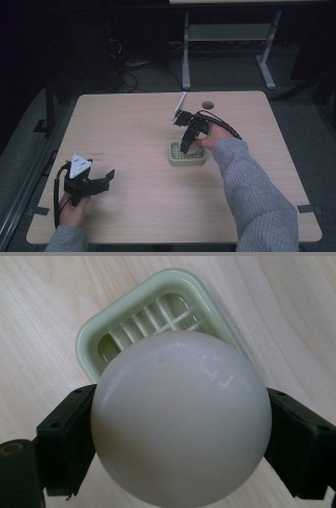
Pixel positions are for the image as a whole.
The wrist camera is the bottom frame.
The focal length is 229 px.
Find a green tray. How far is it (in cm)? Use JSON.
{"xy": [88, 342], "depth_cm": 13.2}
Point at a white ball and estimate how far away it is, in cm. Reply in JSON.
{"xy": [180, 419], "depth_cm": 7.3}
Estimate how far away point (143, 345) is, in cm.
7.6
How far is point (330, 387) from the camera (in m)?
0.16
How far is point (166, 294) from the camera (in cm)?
13.9
